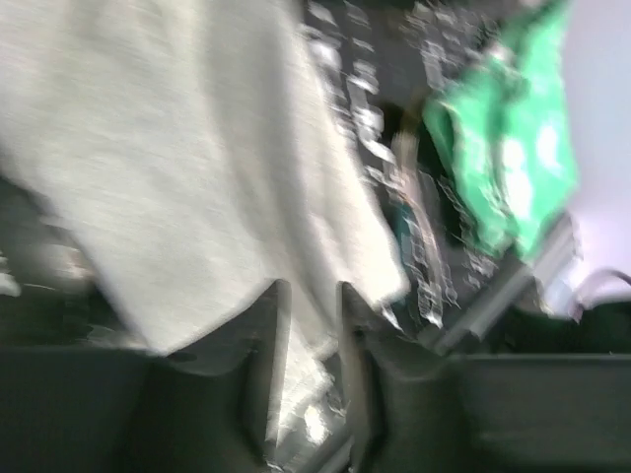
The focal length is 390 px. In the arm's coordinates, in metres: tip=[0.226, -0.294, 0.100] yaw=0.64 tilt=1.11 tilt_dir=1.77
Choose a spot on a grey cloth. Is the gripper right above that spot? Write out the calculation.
Grey cloth: at (170, 123)
Going straight down, the gripper lands at: (206, 282)
Offset right in the picture ≈ -0.026 m
Offset up in the picture ≈ 0.086 m
Picture right, in the arm's axes = (cos(yaw), sin(yaw)) = (cos(0.64), sin(0.64)) = (0.802, 0.597)
Picture up, in the arm's axes = (-sin(yaw), cos(yaw)) = (-0.597, 0.802)
Move = offset right × picture right + offset up × picture up = -0.026 × (0.802, 0.597) + 0.086 × (-0.597, 0.802) = (-0.072, 0.053) m
Target = tip + move = (0.226, -0.294) + (-0.072, 0.053) = (0.154, -0.241) m
Length of the move = √((-0.072)² + 0.053²) = 0.089 m
Lined up (within 0.02 m)? 0.089 ≥ 0.02, so no
